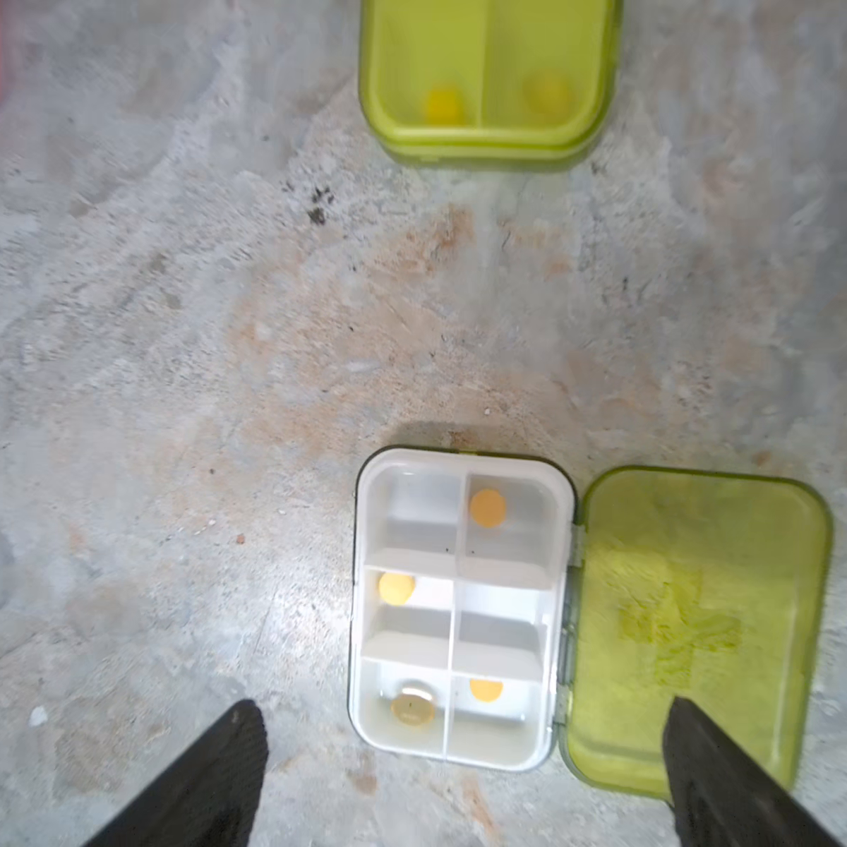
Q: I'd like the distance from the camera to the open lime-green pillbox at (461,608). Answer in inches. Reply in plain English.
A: The camera is separated from the open lime-green pillbox at (461,608) by 6.5 in.
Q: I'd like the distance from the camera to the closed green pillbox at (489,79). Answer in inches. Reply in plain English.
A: The camera is separated from the closed green pillbox at (489,79) by 5.1 in.
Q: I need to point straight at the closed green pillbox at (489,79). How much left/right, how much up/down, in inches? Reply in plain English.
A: Before approaching the closed green pillbox at (489,79), the arm must first move 0.3 in right and 4.5 in up.
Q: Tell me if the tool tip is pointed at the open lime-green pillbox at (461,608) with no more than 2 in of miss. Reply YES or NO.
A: YES
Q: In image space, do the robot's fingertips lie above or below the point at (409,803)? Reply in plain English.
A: In the camera image, the robot's fingertips are above the point at (409,803).
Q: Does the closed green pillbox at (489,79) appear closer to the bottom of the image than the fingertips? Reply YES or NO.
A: NO.
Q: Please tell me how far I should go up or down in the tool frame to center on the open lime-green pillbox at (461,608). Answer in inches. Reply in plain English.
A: The TCP, moving up or down in the end effector's frame to center on the open lime-green pillbox at (461,608), needs to go 1.3 in down.
